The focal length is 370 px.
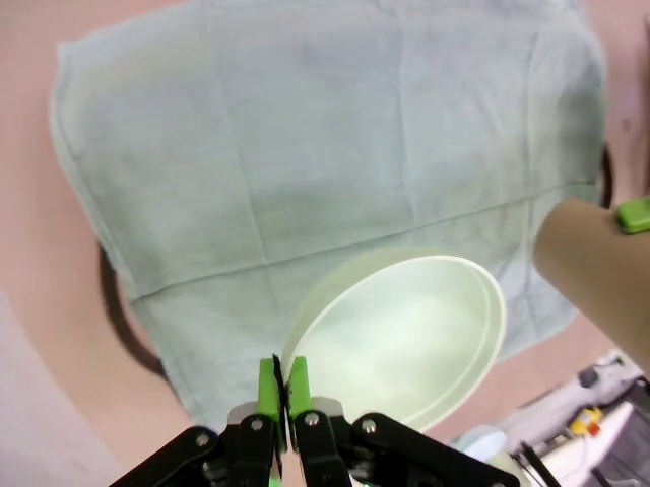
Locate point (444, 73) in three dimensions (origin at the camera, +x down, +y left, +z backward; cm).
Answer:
(-12.1, -8.7, -22.1)

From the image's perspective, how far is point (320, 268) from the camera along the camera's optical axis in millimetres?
258

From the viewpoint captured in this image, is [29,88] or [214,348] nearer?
[29,88]

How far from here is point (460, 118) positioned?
236mm

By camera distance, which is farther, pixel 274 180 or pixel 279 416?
pixel 274 180

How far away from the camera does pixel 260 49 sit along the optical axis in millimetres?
189

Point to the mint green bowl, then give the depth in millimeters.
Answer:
(407, 336), 166 millimeters

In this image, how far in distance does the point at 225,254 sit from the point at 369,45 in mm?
162

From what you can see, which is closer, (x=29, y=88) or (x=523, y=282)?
(x=29, y=88)

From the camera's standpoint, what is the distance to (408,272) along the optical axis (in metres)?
0.143

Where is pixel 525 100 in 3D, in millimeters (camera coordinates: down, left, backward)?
(-118, -163, -239)

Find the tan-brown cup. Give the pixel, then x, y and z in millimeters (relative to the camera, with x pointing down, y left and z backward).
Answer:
[594,259], at (5, -164, -174)

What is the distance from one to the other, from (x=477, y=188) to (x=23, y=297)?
36.6 centimetres

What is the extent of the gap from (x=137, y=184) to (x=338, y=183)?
0.128 m

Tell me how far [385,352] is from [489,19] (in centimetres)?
22.6

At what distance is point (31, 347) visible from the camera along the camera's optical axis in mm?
242

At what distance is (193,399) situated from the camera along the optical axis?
0.882 ft

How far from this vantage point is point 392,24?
19.3cm

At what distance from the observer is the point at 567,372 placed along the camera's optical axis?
16.45 inches

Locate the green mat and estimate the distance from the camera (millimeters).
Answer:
[305,152], 226 millimeters
